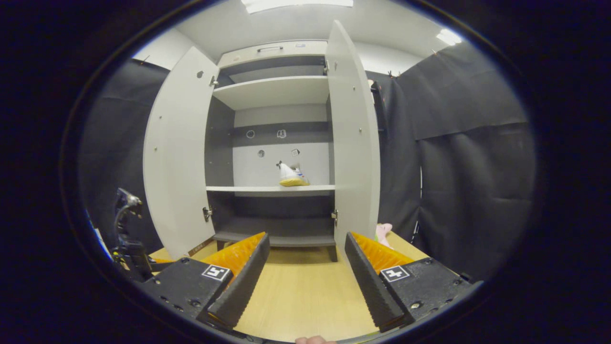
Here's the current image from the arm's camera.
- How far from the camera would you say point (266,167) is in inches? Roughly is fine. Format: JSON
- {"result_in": 29}
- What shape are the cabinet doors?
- The cabinet doors are tall, flat rectangles.
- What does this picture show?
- A wide-angle view from a robot gripper facing an open cabinet with a small white and yellow object on its middle shelf.
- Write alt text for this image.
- Fisheye view of a gripper's two jaws in front of an open white and grey cabinet.
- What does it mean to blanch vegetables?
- Briefly boil, then chill in ice water
